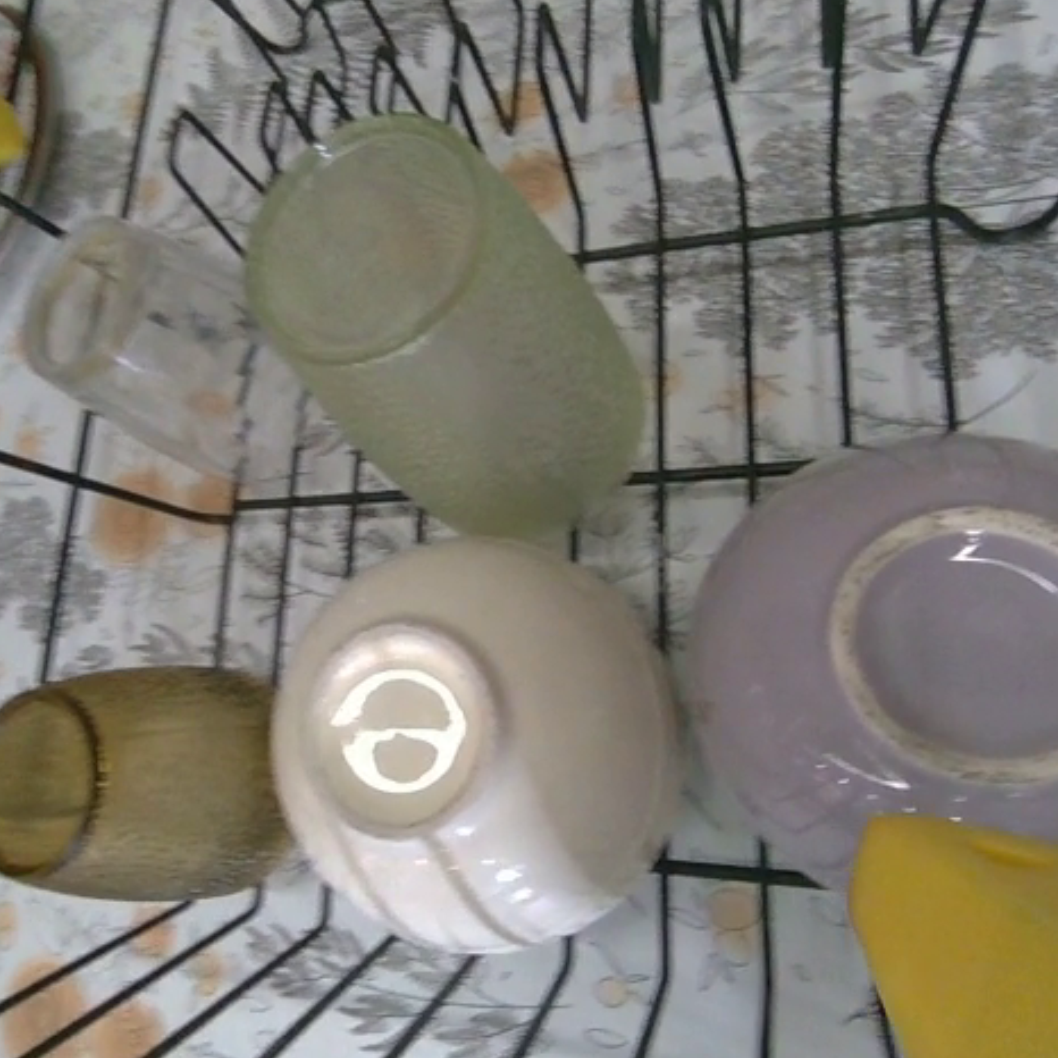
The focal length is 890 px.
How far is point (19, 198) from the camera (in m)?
0.436
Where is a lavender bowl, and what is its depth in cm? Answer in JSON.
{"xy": [920, 641], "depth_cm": 16.5}
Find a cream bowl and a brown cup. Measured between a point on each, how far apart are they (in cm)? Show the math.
Cream bowl: pixel (466, 743), depth ≈ 19.8 cm
Brown cup: pixel (114, 782), depth ≈ 22.6 cm
Offset in the image plane ≈ 9.0 cm
Depth offset = 22.6 - 19.8 = 2.8 cm
Total distance = √(offset in the image plane² + depth offset²) = √(9.0² + 2.8²) = 9.4 cm
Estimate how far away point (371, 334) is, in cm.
17.8
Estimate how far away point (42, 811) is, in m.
0.225
